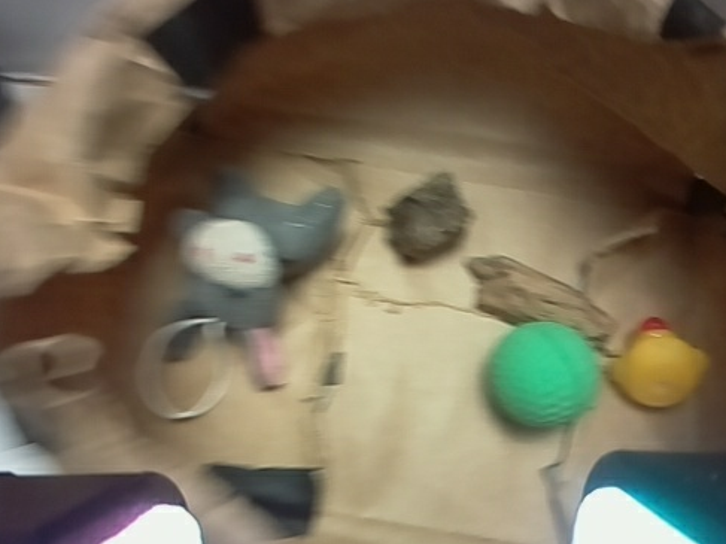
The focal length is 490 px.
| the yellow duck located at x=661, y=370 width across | 29 mm |
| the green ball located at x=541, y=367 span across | 41 mm |
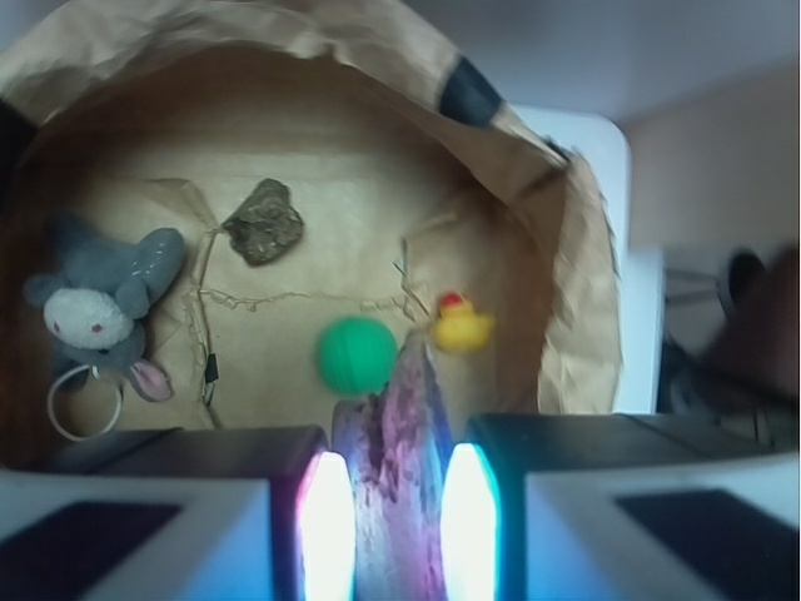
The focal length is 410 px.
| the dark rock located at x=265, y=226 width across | 34 mm |
